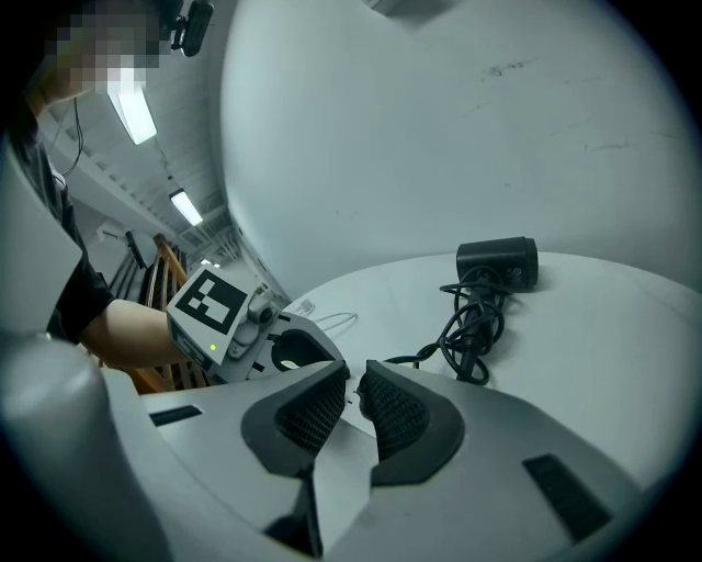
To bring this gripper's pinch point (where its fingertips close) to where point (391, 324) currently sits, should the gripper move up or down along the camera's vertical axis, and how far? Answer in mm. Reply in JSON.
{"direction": "down", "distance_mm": 24}

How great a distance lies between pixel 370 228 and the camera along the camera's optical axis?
1.703 feet

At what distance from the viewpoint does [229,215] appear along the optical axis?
9.301 feet

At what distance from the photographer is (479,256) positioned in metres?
0.20

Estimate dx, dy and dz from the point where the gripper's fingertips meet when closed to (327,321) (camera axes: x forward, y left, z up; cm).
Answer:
(30.4, 5.5, -4.9)

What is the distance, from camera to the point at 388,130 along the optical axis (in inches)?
11.07

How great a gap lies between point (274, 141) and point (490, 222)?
0.82 metres

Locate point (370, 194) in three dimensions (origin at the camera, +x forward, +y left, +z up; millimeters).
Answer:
(434, -51, 241)

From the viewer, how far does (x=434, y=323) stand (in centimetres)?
23.1

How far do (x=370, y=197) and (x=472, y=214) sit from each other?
0.884 feet

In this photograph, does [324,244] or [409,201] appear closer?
[409,201]

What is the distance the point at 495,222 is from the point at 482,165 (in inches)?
4.39

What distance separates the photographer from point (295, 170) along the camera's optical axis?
58.5 cm

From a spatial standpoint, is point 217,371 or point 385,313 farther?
point 385,313

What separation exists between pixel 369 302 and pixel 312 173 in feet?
1.64

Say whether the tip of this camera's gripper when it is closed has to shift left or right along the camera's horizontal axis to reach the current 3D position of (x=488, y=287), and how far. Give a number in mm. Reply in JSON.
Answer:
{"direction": "right", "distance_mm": 180}

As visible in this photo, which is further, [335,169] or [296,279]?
[296,279]

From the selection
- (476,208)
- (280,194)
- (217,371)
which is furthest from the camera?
(280,194)

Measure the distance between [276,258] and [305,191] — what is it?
1.30 m

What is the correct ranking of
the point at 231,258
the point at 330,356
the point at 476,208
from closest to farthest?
the point at 330,356 → the point at 476,208 → the point at 231,258

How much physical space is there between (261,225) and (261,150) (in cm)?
88.6

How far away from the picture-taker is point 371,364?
0.316 feet

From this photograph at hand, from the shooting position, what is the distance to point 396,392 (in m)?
0.07

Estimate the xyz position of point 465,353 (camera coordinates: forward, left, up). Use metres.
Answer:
(0.134, -0.109, -0.070)

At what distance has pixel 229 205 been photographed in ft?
7.22

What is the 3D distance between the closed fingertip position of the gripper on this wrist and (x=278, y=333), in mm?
105

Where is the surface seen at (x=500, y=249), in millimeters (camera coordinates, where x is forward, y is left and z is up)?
(180, -203, 42)
